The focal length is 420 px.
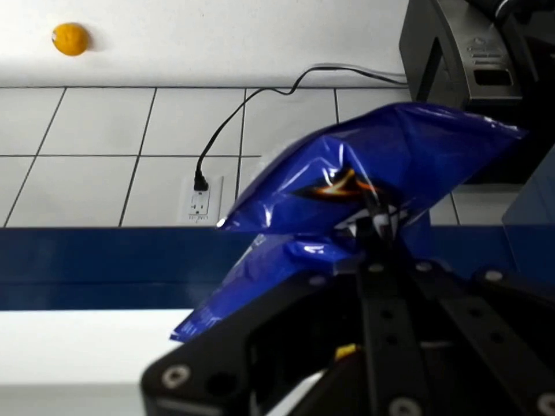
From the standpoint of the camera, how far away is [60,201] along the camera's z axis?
0.835 meters

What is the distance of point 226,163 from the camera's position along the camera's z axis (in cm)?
86.9

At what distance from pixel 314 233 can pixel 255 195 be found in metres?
0.026

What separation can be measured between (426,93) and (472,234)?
382 mm

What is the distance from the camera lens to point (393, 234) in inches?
5.68

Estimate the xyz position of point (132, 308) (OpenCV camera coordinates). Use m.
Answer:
(-0.106, 0.073, 0.316)

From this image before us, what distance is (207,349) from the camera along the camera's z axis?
9.5 centimetres

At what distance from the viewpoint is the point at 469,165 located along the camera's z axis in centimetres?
14.1

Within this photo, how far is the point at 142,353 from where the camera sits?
0.415 m

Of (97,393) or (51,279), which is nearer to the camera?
(51,279)

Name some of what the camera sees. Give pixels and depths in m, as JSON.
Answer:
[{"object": "bag", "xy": [325, 168], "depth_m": 0.144}]

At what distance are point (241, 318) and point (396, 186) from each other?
6.9 cm

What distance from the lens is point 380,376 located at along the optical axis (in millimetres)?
76

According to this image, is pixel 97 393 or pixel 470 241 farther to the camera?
pixel 97 393

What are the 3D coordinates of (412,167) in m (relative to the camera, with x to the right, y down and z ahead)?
(0.045, -0.014, 0.140)

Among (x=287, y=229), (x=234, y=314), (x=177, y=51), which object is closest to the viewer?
(x=234, y=314)

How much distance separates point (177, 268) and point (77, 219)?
1.844 ft

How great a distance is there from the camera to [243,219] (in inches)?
5.96
